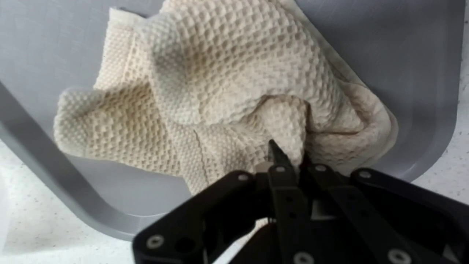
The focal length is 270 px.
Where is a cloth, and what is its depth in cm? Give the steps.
Pixel: (234, 73)
Opposite edges: (59, 97), (377, 97)
Size in the image = 377 - 59 = 318 px
Real size ≈ 18.1 cm
Depth = focal length * real size / size in the image = 270 * 18.1 / 318 = 15.4 cm
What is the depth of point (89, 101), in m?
0.14
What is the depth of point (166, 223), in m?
0.09
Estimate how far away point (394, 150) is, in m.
0.20
